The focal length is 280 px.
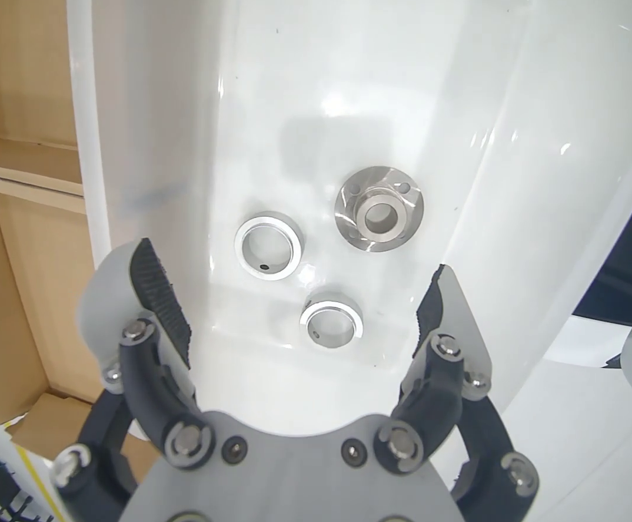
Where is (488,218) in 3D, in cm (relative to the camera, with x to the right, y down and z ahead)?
(11.2, -2.8, 18.8)

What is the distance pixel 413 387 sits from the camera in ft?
0.265

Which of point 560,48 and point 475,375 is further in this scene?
point 560,48

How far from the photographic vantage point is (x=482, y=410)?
0.079 metres

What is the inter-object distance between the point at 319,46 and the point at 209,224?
0.446ft

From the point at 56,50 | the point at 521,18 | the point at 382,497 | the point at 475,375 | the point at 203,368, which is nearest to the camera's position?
the point at 382,497

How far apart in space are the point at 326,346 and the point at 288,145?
15.2 cm

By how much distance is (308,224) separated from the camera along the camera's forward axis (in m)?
0.201

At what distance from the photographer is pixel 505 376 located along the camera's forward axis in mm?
236

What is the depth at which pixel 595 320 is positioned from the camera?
551mm

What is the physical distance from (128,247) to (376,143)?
0.149 metres

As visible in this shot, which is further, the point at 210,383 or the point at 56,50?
the point at 210,383

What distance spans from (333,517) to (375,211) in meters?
0.148

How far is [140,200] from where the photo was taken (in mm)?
130

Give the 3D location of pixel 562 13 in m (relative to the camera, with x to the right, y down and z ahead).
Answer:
(0.134, -0.132, 0.140)

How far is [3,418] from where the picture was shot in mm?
281

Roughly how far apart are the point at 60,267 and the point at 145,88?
0.224 m

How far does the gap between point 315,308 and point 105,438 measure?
156 millimetres

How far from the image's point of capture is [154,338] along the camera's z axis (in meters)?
0.075

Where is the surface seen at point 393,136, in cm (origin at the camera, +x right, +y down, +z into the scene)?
(4.7, -7.6, 17.3)

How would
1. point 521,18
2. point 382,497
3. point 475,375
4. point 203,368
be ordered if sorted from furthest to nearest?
point 203,368 → point 521,18 → point 475,375 → point 382,497

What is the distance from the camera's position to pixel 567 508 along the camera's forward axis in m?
1.435
